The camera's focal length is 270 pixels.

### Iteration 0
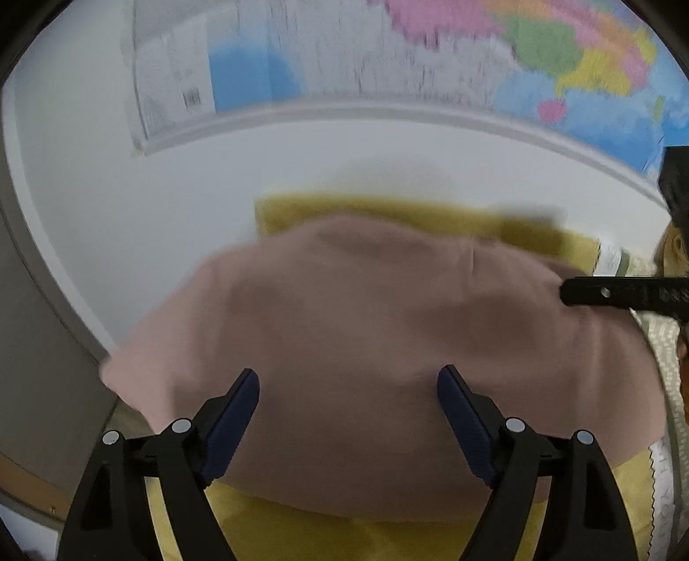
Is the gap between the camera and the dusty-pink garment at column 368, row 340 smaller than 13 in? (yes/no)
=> Yes
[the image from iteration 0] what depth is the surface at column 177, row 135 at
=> Roughly 9.7 in

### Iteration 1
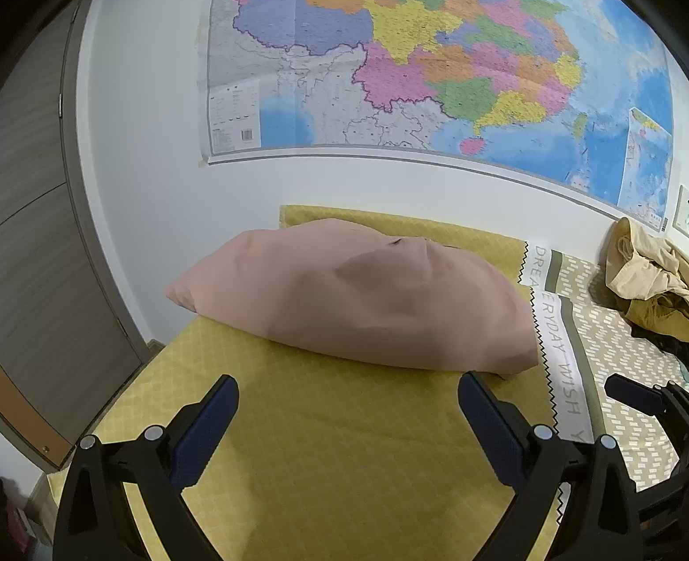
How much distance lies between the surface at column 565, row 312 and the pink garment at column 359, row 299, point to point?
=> Roughly 11.3 in

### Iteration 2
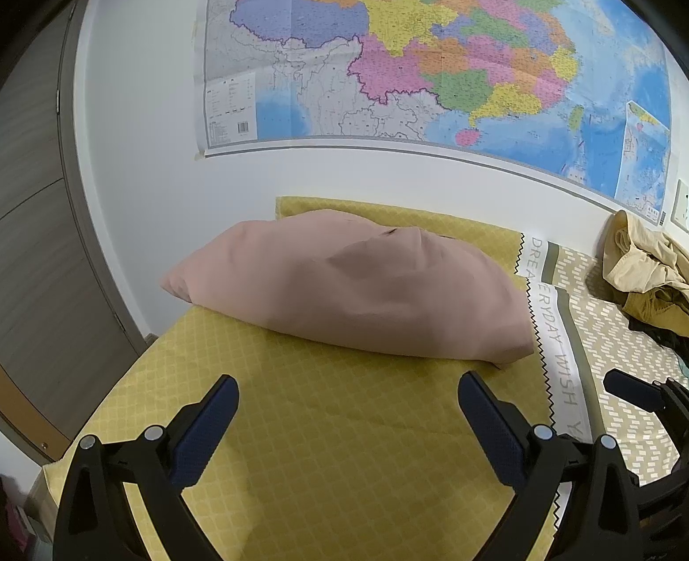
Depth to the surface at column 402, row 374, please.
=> Roughly 8.7 in
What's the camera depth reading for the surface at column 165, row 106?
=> Roughly 15.7 in
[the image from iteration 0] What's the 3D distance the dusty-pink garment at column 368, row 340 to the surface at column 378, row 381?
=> Roughly 1.1 in
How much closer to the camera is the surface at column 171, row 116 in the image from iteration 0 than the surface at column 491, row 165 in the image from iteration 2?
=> 4.3 in
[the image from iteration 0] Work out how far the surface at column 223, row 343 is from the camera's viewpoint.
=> Roughly 6.9 in
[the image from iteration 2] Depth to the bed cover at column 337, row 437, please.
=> Roughly 6.8 in
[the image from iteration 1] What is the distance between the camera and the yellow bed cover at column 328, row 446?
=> Roughly 6.8 in
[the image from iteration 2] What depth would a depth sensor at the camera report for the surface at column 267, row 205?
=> Roughly 19.7 in
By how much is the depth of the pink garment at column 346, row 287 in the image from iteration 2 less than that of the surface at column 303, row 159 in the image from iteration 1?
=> 5.9 in
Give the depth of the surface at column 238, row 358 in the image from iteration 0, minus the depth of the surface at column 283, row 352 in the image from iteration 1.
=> -3.4 in
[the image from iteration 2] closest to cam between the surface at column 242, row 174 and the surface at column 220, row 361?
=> The surface at column 220, row 361
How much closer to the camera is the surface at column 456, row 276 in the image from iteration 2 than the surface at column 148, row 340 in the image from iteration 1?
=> 30.8 in
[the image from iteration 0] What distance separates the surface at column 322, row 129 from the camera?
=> Roughly 9.3 in
